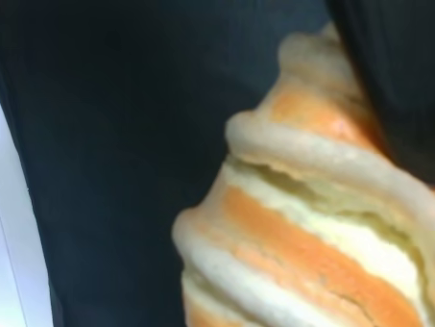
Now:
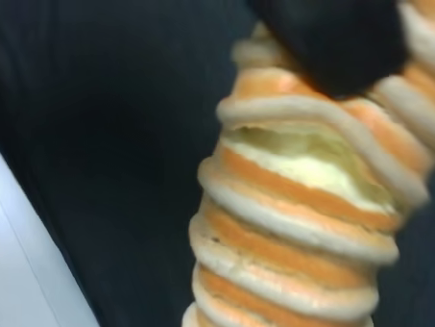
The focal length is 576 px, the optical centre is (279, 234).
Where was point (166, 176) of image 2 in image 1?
[156, 106]
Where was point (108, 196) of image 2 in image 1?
[81, 109]
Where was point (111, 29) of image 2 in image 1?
out of view
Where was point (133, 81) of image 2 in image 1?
out of view
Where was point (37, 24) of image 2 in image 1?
out of view
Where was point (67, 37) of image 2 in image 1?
out of view
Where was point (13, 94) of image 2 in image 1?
out of view
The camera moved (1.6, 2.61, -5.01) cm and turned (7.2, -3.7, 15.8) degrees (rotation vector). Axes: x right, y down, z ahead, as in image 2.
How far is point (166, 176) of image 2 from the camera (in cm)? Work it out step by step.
Same point in image 1: (156, 106)
Lens distortion: small
With the camera's turn undone = (156, 106) rotated by (-7.2, 3.7, -15.8) degrees = (176, 212)
Parallax in y = 212 - 176 = 36 px
Pixels from centre = 212 - 234 = -22 px
Depth = (focal length × move down - pixels from centre × move ahead) / parallax = (576 × 2.61 - (-22) × (-5.01)) / 36 = (1503.36 - 110.22) / 36 = 1393.14 / 36 = 38.7 cm
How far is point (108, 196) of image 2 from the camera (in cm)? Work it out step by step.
Same point in image 1: (81, 109)
Lens distortion: small
With the camera's turn undone = (81, 109) rotated by (-7.2, 3.7, -15.8) degrees = (108, 235)
Parallax in y = 235 - 196 = 39 px
Pixels from centre = 235 - 234 = 1 px
Depth = (focal length × move down - pixels from centre × move ahead) / parallax = (576 × 2.61 - 1 × (-5.01)) / 39 = (1503.36 - (-5.01)) / 39 = 1508.37 / 39 = 38.7 cm
